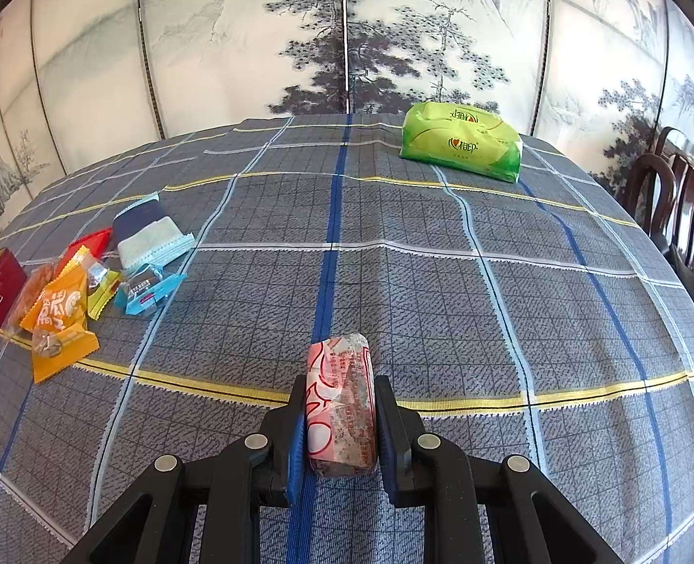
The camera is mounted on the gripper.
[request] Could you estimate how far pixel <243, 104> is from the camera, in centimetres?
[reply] 59.2
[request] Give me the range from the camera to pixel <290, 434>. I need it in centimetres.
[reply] 7.9
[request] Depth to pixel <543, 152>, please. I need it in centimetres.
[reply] 40.7
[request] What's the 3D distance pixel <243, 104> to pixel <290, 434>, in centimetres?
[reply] 73.2
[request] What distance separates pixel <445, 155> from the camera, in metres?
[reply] 0.289
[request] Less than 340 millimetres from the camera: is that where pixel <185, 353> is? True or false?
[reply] true
